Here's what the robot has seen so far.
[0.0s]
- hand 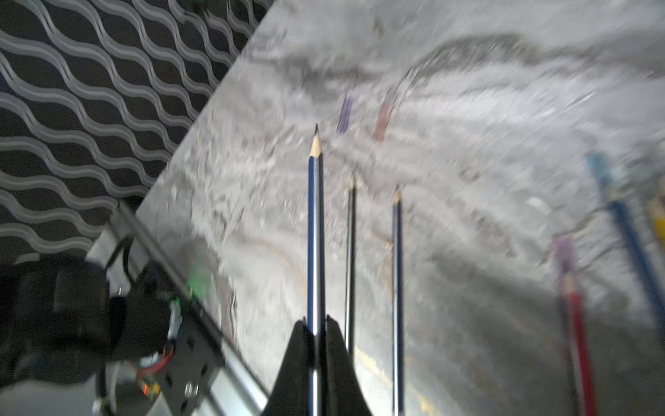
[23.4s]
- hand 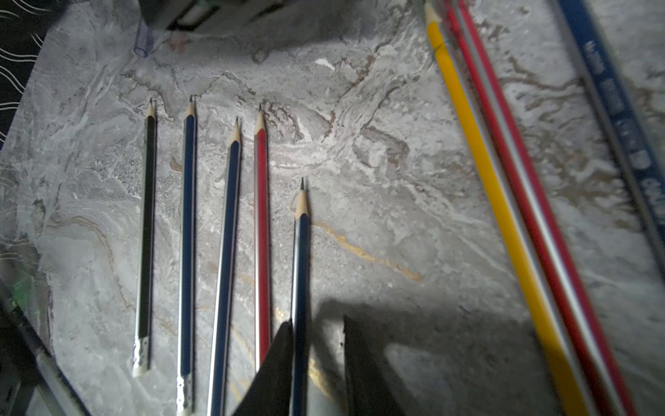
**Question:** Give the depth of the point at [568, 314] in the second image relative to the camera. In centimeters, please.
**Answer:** 6.9

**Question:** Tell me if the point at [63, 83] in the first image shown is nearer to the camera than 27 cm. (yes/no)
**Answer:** No

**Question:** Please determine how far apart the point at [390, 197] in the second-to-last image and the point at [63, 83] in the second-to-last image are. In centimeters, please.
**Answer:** 52.9

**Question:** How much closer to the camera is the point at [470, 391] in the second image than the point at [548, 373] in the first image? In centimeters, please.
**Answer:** 6.6

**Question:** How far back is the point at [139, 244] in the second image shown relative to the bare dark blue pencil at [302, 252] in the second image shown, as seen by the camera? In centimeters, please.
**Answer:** 4.6

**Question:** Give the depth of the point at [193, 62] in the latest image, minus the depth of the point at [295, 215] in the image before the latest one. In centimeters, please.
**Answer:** -9.3

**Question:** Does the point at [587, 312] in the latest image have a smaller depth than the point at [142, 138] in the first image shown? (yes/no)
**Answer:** Yes

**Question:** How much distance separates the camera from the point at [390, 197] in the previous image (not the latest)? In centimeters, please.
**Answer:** 23.3

